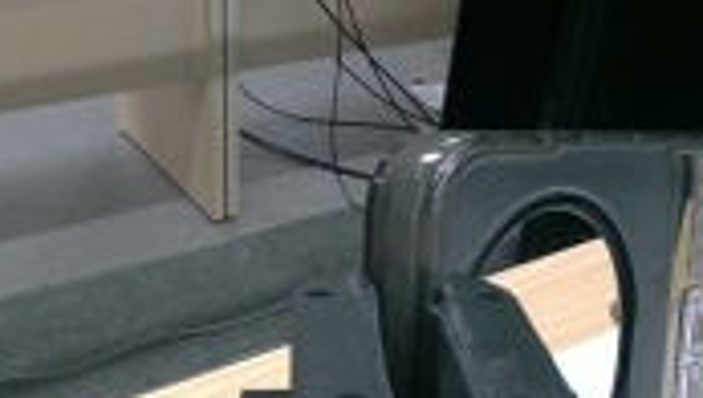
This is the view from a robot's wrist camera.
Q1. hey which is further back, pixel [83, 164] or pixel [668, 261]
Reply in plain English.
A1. For pixel [83, 164] versus pixel [668, 261], the deeper object is pixel [83, 164].

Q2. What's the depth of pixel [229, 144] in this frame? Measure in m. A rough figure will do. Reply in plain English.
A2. The camera sees pixel [229, 144] at a depth of 1.8 m.

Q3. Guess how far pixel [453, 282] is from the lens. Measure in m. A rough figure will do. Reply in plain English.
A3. Pixel [453, 282] has a depth from the camera of 0.1 m.

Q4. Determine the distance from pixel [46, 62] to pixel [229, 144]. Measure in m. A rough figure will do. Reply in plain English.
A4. The vector from pixel [46, 62] to pixel [229, 144] has a length of 0.4 m.

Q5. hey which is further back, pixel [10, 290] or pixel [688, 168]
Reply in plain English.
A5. Given pixel [10, 290] and pixel [688, 168], the farther one from the lens is pixel [10, 290].

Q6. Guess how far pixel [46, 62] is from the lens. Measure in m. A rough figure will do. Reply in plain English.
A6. Pixel [46, 62] has a depth from the camera of 1.6 m.

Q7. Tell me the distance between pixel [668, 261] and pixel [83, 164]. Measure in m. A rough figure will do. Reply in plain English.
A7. Pixel [83, 164] lies at a distance from pixel [668, 261] of about 2.1 m.

